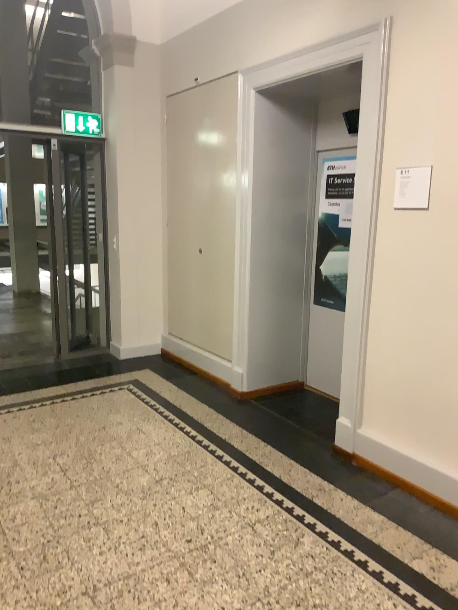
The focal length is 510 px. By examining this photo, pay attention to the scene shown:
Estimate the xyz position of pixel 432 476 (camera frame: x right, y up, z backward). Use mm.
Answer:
(1064, -932, -2646)

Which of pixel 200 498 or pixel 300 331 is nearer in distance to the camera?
pixel 200 498

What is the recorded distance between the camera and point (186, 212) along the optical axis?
15.4 ft

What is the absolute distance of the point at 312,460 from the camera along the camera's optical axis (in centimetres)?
308

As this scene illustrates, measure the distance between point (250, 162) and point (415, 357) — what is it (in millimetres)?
1892

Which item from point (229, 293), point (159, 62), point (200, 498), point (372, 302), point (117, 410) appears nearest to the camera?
point (200, 498)

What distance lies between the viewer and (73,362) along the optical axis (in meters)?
4.78

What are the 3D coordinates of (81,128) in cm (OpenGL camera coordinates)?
(-137, 158, -473)

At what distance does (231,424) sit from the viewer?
11.7ft

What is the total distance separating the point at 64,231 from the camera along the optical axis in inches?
192

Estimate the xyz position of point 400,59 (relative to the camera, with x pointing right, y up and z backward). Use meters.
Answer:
(0.90, 1.25, -2.64)

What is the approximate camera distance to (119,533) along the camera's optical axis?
2.36m

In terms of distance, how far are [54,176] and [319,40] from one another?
276 centimetres

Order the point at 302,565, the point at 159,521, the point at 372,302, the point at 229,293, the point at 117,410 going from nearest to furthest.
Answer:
the point at 302,565, the point at 159,521, the point at 372,302, the point at 117,410, the point at 229,293

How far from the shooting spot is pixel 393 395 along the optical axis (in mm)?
2863

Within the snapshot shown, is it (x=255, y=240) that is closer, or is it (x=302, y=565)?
(x=302, y=565)

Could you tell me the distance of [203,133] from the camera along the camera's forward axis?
14.1 feet

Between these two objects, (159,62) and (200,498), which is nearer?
(200,498)

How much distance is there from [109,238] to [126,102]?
1258 mm

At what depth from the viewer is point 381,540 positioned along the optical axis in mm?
2348

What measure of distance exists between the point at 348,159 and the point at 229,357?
5.93 feet

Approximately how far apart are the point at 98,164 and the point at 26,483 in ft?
10.4

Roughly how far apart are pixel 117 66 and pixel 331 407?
3493 mm
